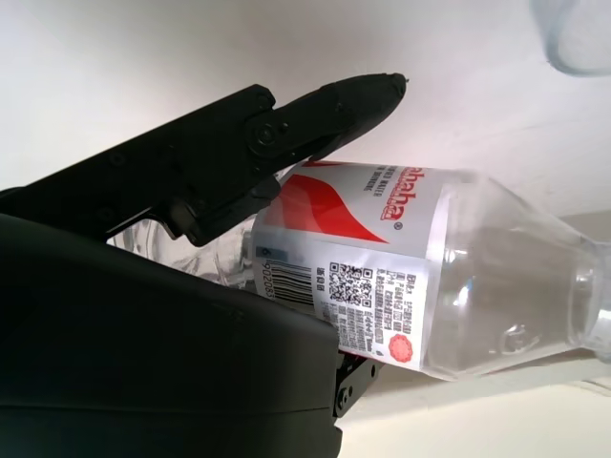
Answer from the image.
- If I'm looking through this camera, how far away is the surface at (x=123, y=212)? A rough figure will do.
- 71 mm
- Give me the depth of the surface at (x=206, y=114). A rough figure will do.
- 79 mm
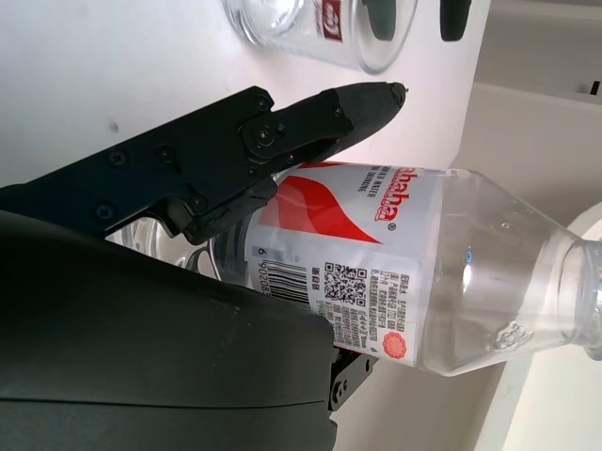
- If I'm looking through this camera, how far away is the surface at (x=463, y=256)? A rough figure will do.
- 85 mm
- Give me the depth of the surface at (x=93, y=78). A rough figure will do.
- 151 mm
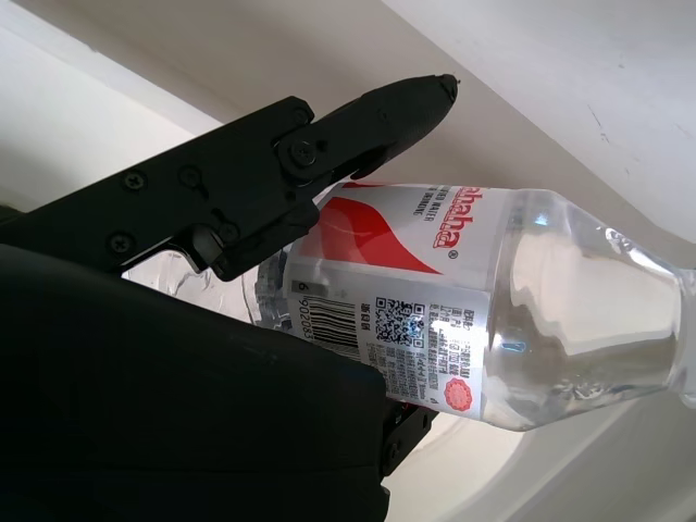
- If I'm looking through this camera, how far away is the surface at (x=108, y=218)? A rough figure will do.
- 69 mm
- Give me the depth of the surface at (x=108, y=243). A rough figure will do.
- 69 mm
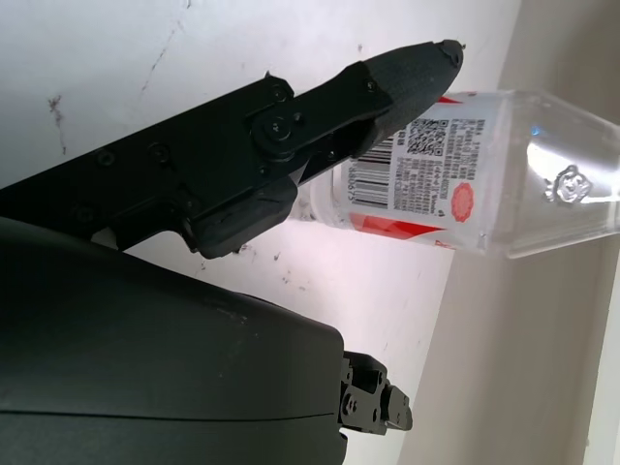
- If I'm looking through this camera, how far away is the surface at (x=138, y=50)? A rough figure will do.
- 126 mm
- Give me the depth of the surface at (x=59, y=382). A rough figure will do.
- 48 mm
